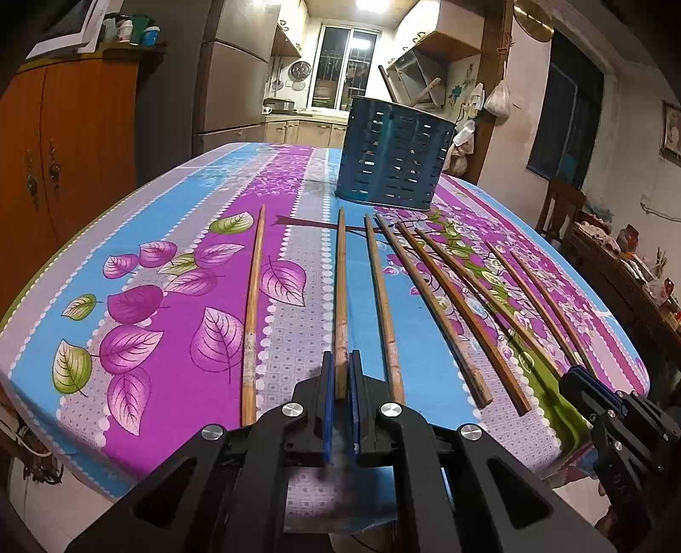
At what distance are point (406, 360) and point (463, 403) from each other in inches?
1.69

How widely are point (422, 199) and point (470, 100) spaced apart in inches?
62.10

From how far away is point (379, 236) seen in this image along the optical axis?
0.871 feet

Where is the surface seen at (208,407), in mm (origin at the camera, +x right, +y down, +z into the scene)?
(-61, 55, 102)

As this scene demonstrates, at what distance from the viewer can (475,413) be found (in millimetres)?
120

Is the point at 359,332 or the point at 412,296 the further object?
the point at 412,296

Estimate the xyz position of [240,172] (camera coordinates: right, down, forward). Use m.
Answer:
(-0.167, -0.198, 0.388)

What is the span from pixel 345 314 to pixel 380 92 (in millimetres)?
3760

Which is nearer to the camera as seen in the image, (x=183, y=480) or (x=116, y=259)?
(x=183, y=480)

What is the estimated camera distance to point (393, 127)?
0.895 feet

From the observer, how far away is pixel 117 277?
15.3cm

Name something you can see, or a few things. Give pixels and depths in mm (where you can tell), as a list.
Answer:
- cluttered sideboard (630, 272)
- blue slotted utensil holder (394, 159): 302 mm
- wooden chair (562, 212)

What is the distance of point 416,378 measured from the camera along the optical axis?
136 millimetres

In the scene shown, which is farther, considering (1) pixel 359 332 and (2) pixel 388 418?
(1) pixel 359 332

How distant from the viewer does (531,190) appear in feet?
4.647

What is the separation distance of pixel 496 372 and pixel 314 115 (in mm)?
3496

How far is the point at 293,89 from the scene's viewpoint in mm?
2681

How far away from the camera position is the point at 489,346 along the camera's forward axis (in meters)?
0.159
